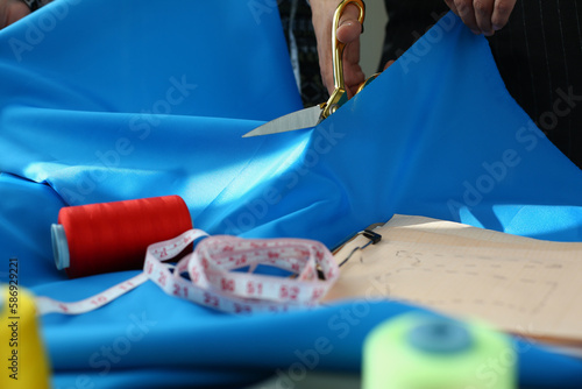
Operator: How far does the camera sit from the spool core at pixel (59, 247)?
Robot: 0.73 m
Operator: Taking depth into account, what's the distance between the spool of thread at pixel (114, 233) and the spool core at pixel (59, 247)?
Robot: 0.04 m
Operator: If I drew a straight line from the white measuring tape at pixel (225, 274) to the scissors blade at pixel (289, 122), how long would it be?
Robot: 0.23 m
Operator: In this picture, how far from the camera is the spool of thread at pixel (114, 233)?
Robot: 0.75 m
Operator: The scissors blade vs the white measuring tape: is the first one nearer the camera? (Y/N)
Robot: N
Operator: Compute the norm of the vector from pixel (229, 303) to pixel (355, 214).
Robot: 0.22 m
